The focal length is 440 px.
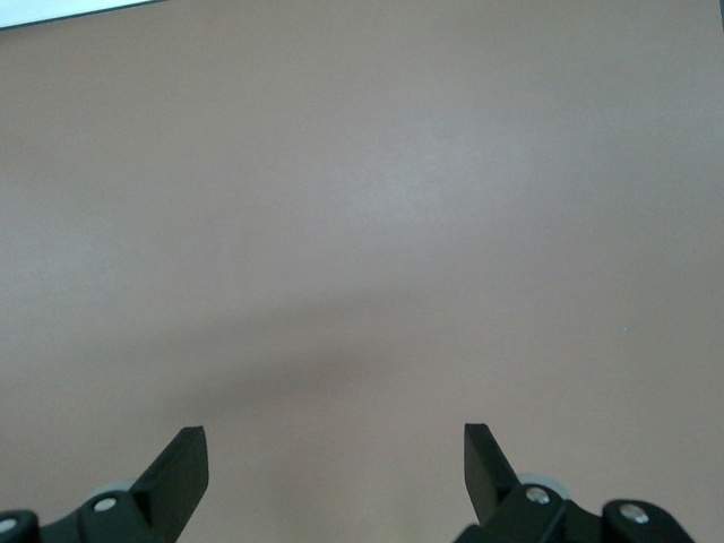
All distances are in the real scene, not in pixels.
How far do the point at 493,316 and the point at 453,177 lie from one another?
211 millimetres

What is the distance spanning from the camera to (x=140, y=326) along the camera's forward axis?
647mm

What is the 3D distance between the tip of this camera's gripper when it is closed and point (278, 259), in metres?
0.493

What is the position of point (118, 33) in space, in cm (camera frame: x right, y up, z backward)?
(-34.4, 33.5, -60.5)

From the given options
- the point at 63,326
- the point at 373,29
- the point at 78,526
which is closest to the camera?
the point at 78,526

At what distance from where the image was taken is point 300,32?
604mm

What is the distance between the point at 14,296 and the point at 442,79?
0.701 m

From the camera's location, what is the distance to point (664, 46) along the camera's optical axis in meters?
0.603

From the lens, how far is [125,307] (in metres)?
0.645

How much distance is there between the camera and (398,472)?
0.668 meters

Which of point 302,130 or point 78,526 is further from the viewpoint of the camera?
point 302,130

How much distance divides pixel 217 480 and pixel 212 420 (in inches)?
3.78

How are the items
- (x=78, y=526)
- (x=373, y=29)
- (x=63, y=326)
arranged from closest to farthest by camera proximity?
(x=78, y=526) → (x=373, y=29) → (x=63, y=326)

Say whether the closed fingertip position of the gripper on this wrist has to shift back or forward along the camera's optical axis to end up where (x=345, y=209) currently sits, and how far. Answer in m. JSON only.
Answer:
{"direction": "forward", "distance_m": 0.466}

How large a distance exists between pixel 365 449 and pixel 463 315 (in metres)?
0.252

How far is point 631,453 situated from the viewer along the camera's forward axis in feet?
2.178

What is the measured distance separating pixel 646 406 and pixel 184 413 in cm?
69.9

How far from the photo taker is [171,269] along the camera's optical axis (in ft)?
2.097

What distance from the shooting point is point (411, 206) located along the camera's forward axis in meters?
0.629

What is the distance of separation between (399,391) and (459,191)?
308mm

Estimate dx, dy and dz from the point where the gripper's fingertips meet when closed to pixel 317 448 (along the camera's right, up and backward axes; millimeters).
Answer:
(-62, -207, -500)

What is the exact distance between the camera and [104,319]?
25.45 inches

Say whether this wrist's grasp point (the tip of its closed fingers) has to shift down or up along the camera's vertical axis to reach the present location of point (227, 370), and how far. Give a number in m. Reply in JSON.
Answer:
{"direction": "down", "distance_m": 0.086}

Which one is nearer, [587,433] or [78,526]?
[78,526]

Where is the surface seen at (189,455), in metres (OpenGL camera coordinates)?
(-0.055, -0.057, -0.136)

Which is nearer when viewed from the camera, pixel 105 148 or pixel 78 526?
pixel 78 526

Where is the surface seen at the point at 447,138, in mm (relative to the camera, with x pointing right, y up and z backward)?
(117, 191, -619)
